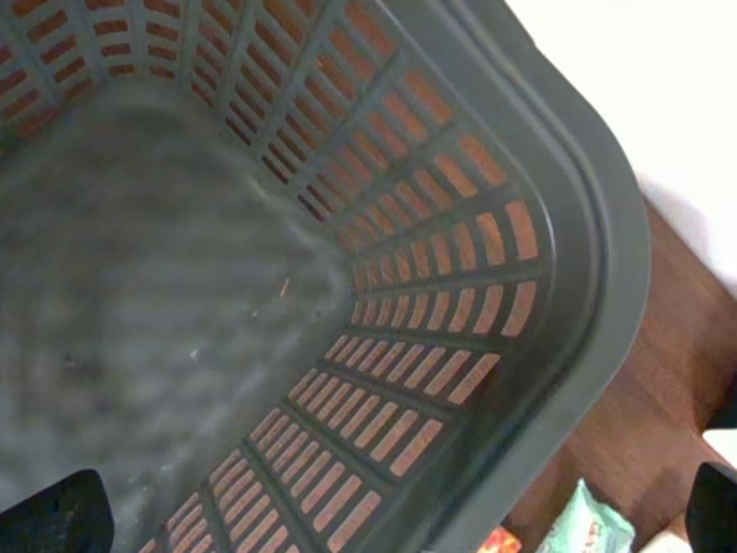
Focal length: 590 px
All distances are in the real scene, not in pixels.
The segment joining the point at (328,534) and the point at (523,208) has a length of 15 cm.
The actual distance between the point at (694,98) and the point at (177,256) is close to 41 cm.
The point at (244,62) has a depth from the camera of 33 cm.
Seen from the camera, the point at (177,256) lies at a depth of 41 cm.
In terms of distance to the camera, between the point at (523,208) and the point at (220,373) the larger belongs to the point at (220,373).
